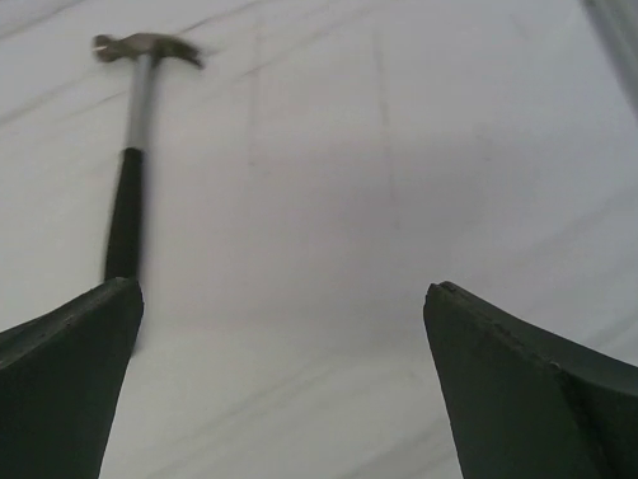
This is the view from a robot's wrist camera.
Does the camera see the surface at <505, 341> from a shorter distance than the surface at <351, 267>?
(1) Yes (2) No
1
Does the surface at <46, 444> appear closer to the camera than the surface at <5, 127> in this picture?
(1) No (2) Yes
2
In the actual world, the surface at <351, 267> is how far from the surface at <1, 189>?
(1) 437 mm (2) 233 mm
2
